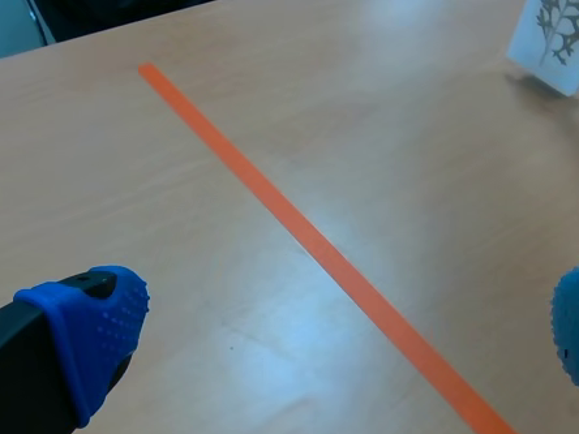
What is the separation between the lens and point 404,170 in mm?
446

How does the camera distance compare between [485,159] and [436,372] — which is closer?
[436,372]

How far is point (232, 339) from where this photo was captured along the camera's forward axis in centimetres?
33.6

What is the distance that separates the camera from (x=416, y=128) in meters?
0.484

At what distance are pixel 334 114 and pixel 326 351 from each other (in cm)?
25.0

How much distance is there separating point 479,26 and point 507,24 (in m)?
0.038

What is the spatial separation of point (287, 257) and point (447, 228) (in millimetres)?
130

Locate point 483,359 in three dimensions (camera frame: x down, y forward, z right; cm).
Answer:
(9.4, 32.6, 12.8)

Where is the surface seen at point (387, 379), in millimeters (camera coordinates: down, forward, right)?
(104, 316, 63)

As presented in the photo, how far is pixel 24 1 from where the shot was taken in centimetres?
97.9

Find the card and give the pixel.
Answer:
[560,14]

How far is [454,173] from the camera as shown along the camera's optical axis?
1.455ft

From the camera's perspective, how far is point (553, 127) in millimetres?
488

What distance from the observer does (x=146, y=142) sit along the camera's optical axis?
46.9 cm

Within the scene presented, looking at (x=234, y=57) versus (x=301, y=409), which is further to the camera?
(x=234, y=57)

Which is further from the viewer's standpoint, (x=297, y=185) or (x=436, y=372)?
(x=297, y=185)

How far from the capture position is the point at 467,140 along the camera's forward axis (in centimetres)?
47.3

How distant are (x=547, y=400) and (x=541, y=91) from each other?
0.341m
